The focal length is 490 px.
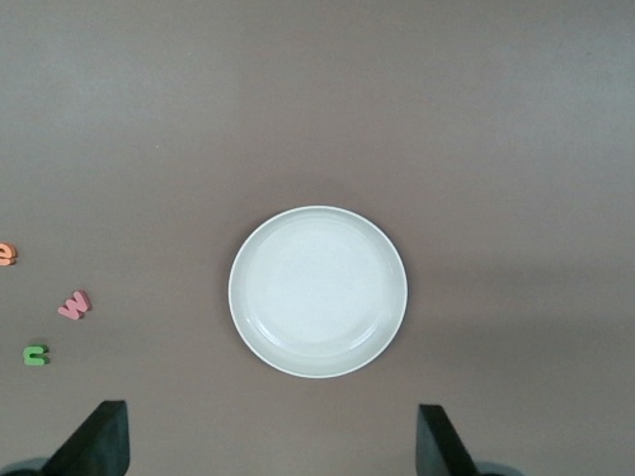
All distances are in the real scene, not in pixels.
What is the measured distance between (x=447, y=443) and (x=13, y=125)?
0.581 meters

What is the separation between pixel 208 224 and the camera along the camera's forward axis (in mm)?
557

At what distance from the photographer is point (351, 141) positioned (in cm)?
54.4

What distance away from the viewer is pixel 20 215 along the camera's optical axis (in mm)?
551

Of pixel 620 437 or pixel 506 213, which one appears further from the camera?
pixel 620 437

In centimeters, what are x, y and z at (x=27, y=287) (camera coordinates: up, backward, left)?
(-5.8, -56.5, 33.9)

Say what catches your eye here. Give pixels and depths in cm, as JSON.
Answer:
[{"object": "beige plate", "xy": [316, 291], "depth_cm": 56.7}]

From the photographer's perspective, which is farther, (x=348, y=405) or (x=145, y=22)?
(x=348, y=405)

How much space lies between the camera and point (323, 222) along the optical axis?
55.0cm

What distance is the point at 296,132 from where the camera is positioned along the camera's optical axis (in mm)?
541

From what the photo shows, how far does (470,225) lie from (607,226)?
15.8cm

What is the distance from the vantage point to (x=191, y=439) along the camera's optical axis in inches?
23.65

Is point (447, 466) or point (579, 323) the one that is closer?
point (447, 466)

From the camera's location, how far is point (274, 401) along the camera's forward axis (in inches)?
23.37

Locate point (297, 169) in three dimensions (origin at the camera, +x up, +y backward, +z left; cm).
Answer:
(7.6, -54.8, 2.2)

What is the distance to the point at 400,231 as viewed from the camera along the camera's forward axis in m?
0.561

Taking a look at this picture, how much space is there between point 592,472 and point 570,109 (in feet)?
1.458

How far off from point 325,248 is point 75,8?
1.227 feet
